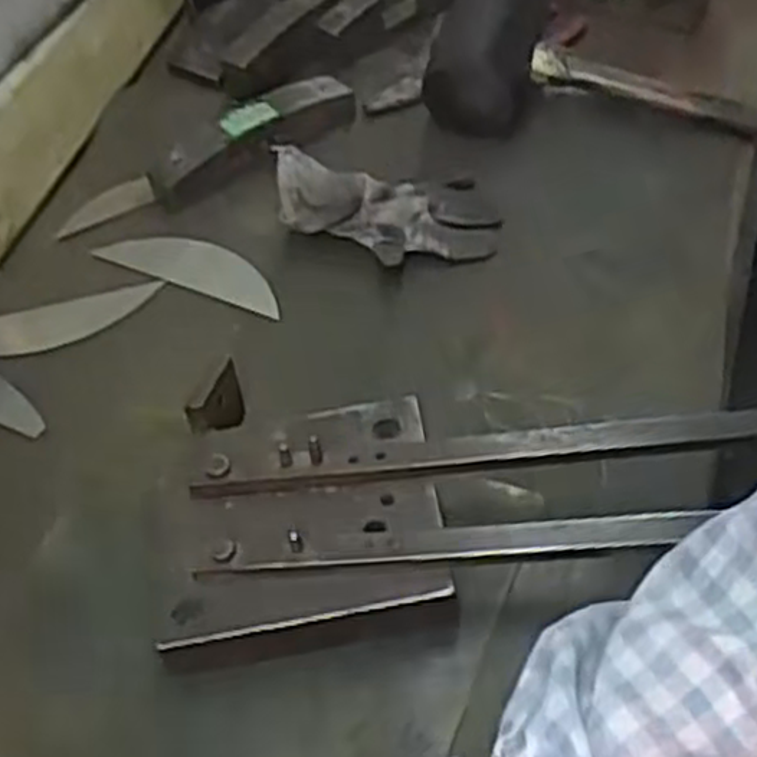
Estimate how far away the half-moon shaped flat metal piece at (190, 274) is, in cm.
69.7
